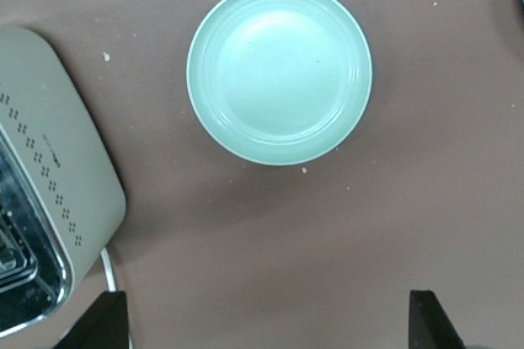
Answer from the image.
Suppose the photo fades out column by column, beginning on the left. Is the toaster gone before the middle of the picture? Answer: yes
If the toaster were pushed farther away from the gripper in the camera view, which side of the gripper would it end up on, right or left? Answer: left
